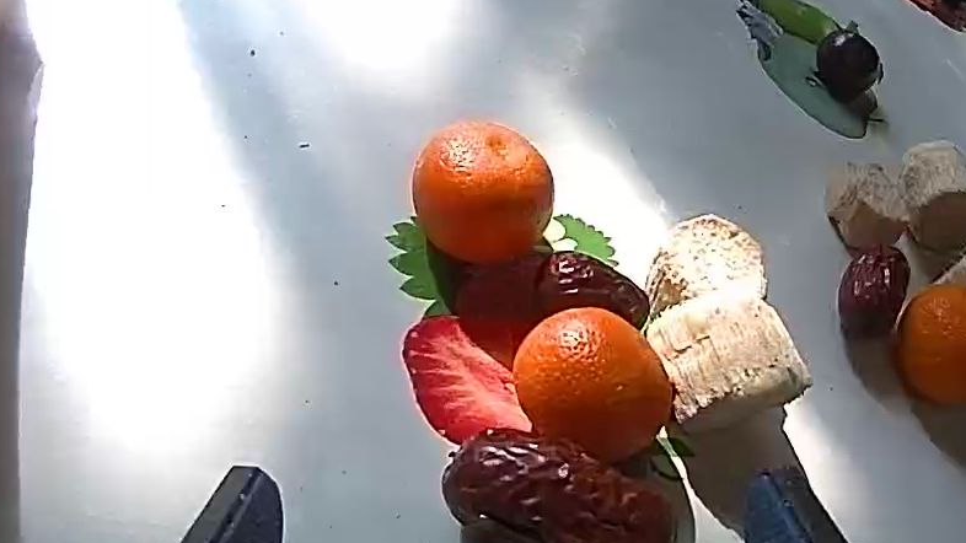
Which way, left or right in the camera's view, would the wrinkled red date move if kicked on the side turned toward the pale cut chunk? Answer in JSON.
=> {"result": "left"}
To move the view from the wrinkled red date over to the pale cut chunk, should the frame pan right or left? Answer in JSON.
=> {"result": "right"}
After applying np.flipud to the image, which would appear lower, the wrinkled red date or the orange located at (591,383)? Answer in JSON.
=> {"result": "the orange"}
